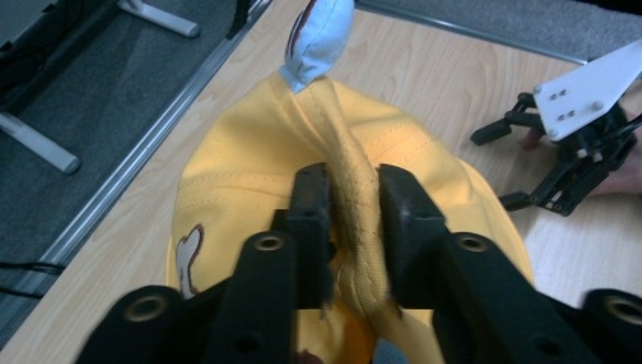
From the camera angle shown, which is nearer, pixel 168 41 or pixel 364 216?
pixel 364 216

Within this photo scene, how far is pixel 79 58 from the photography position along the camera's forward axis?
149.0 centimetres

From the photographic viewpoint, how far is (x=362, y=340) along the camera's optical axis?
0.09 m

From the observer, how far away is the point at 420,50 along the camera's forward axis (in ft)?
1.54

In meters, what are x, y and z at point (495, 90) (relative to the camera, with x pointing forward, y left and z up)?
(0.427, -0.228, 0.120)

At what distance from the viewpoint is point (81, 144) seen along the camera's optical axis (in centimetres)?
128.1

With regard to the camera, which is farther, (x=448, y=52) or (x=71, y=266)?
(x=448, y=52)

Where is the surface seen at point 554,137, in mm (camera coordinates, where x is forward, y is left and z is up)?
(263, -188, 36)

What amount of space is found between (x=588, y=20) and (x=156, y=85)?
1.69 m

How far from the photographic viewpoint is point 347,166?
0.10m

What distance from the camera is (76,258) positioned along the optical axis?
16.09 inches

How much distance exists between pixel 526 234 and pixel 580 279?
6.2cm

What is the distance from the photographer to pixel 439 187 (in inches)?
5.24

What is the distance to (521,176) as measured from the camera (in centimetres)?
37.6

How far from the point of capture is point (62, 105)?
1384 millimetres

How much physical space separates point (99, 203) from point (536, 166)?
1303 mm

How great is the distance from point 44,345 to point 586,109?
0.58 metres

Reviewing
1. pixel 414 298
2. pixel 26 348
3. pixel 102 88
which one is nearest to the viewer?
pixel 414 298

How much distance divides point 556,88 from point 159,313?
0.33 meters

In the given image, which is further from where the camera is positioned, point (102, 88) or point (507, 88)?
point (102, 88)

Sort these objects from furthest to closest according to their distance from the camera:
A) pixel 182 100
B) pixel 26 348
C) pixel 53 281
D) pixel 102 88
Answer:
pixel 102 88 > pixel 182 100 > pixel 53 281 > pixel 26 348

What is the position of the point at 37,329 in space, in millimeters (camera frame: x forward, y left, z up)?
(379, 329, -171)

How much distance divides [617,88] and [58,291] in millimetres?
593
